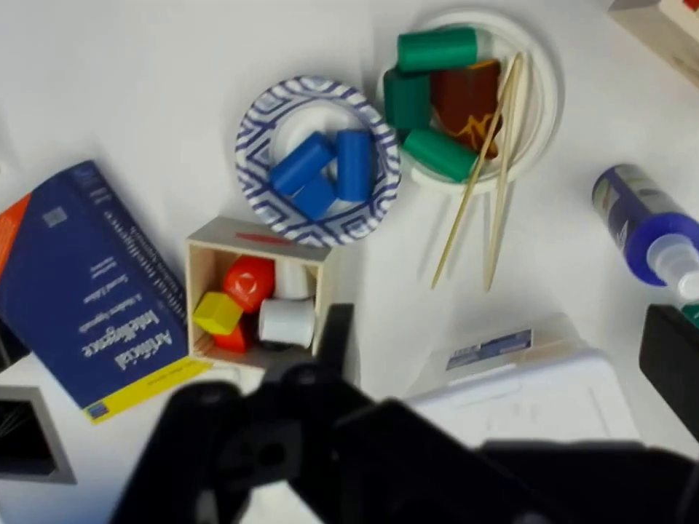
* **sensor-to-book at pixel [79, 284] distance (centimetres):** 58.1
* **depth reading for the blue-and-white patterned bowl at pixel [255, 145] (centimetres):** 49.3
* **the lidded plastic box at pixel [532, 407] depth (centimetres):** 42.1
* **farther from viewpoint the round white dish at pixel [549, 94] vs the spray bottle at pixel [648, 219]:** round white dish
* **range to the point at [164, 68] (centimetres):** 51.6
